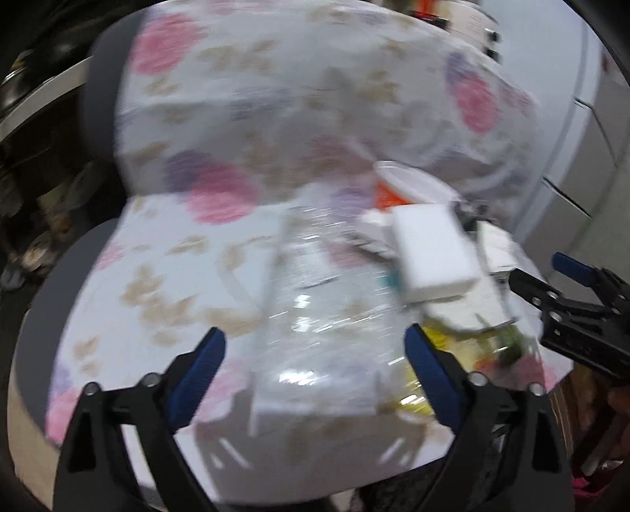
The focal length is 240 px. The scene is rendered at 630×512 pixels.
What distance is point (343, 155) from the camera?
32.3cm

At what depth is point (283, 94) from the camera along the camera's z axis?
241 millimetres

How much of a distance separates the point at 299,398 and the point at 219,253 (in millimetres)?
184

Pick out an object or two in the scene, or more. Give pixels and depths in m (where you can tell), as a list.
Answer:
- white box [429,252]: 0.205 m
- crumpled clear plastic bag [319,315]
- flowered cloth [165,252]: 0.258 m

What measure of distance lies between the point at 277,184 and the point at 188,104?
0.175 m

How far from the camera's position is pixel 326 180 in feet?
1.152

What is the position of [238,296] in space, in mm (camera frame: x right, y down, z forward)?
(-75, 30, 227)

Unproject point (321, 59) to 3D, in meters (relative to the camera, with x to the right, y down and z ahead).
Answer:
(0.008, -0.255, 0.219)

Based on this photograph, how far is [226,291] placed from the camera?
0.230m

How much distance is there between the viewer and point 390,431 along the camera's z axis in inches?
6.05

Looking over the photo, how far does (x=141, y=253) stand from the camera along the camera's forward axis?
0.248 metres

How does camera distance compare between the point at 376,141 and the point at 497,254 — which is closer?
the point at 497,254

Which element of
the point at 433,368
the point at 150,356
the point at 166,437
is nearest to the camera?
the point at 166,437

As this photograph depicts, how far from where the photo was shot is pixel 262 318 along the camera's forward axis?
21.1 centimetres

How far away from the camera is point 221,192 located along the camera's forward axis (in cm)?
33.0

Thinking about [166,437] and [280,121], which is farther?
[280,121]

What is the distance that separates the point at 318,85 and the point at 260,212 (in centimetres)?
19.3

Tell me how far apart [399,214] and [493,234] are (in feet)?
0.454
